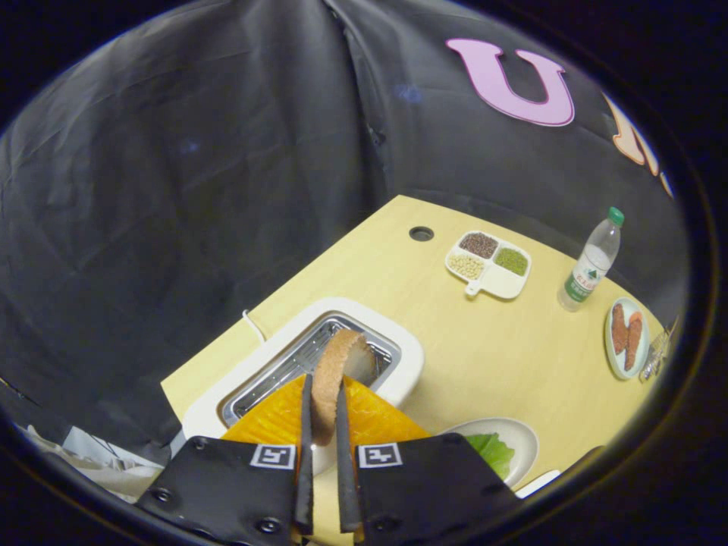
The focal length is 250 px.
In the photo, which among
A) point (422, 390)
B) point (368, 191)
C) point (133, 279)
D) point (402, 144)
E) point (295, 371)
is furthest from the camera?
point (368, 191)

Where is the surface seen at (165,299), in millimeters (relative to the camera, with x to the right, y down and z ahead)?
(-525, 76, 507)

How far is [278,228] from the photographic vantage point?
68.0 centimetres

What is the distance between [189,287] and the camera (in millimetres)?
550

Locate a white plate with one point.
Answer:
(519, 440)

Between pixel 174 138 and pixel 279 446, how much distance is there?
634 mm

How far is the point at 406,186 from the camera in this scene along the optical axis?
0.776m

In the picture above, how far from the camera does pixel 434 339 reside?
0.354 m

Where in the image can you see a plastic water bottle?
(591, 262)

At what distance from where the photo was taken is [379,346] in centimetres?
17.5

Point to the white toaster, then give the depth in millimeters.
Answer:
(401,356), 165 millimeters

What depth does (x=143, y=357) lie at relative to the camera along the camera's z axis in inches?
19.53

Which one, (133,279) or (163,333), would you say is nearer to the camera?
(133,279)

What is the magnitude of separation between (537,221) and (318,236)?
68.6 centimetres

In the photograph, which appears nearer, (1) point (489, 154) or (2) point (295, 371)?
(2) point (295, 371)

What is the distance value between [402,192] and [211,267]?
2.141 ft

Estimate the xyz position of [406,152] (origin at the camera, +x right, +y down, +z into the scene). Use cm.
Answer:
(14.4, -42.5, 67.6)

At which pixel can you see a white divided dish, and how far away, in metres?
(488,264), 0.427 metres

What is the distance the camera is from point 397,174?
758mm

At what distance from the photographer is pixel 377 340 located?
0.584 feet

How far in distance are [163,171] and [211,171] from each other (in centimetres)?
12.4

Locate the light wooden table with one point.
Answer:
(481, 356)
